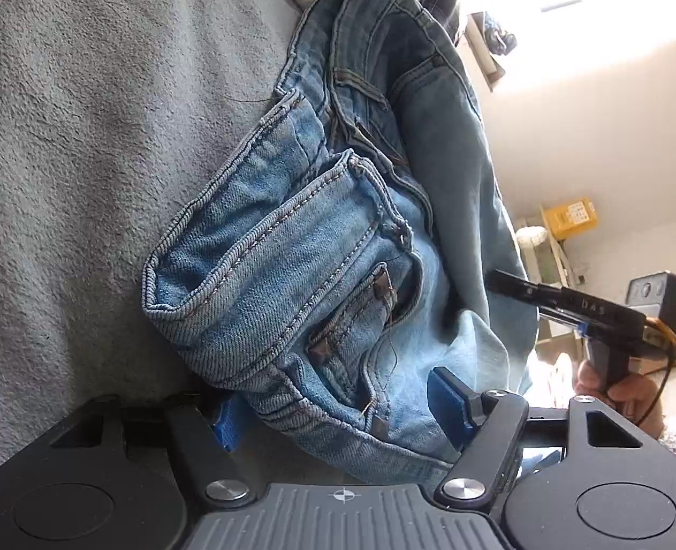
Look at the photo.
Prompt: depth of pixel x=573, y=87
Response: about 150.2 cm

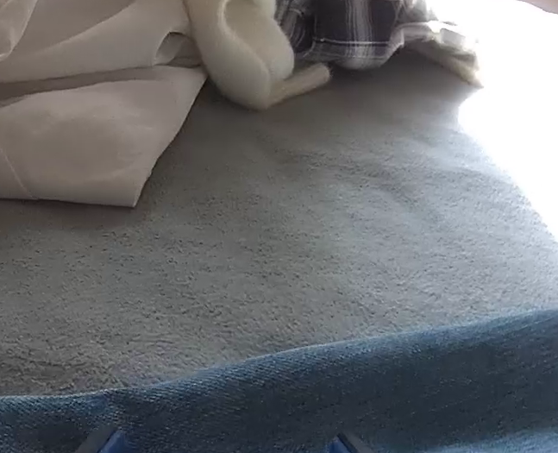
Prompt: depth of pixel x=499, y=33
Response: about 72.6 cm

